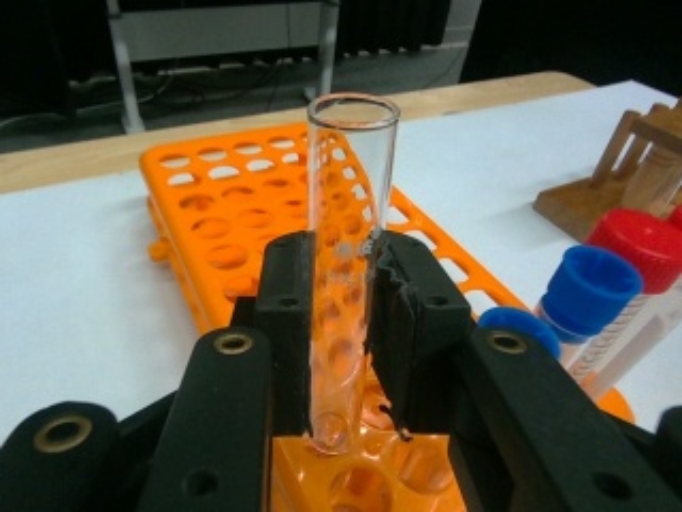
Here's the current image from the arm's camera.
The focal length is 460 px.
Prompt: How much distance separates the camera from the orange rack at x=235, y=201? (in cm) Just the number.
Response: 23.7

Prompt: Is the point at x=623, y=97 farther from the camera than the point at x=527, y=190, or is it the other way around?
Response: point at x=623, y=97

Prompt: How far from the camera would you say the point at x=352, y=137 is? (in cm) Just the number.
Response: 6.7

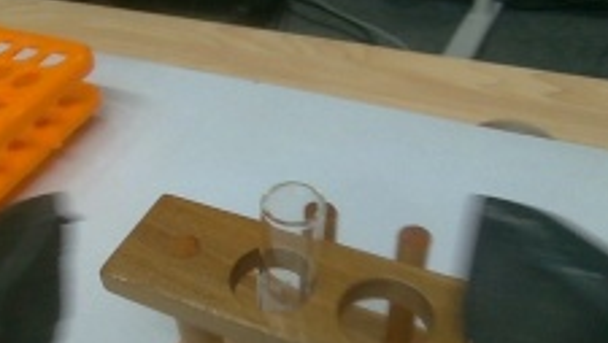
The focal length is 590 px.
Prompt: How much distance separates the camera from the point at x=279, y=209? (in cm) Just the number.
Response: 13.7

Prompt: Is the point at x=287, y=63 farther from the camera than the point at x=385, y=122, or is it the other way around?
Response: point at x=287, y=63

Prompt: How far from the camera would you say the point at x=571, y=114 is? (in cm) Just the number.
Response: 37.3

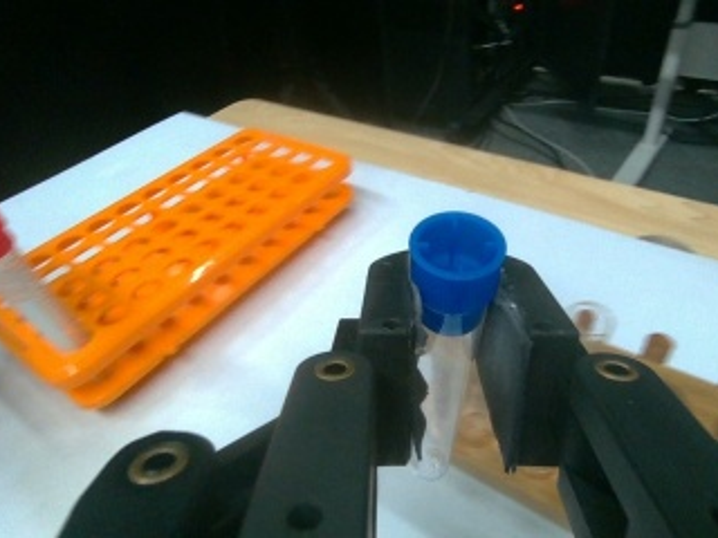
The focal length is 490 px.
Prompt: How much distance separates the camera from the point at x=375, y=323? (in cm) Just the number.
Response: 6.9

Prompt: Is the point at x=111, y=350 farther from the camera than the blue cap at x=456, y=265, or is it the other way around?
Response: point at x=111, y=350

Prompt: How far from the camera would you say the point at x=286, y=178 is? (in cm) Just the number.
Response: 36.5

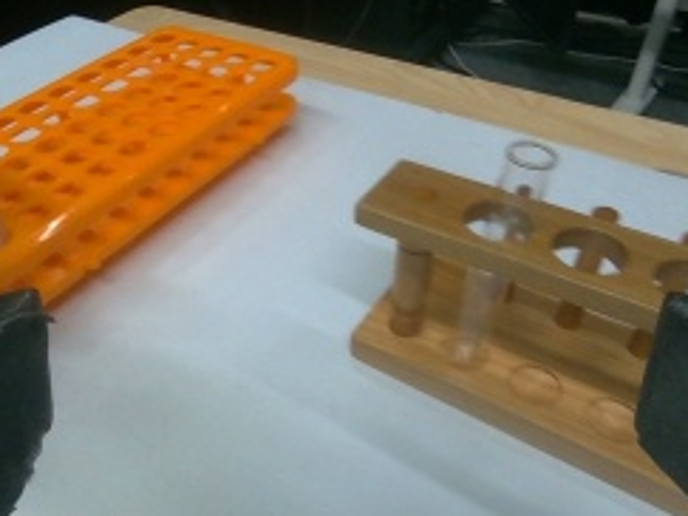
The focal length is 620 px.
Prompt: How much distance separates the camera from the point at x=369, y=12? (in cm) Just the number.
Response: 157.9

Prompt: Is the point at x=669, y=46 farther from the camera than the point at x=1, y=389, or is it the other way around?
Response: point at x=669, y=46

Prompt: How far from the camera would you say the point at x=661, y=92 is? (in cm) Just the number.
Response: 173.3

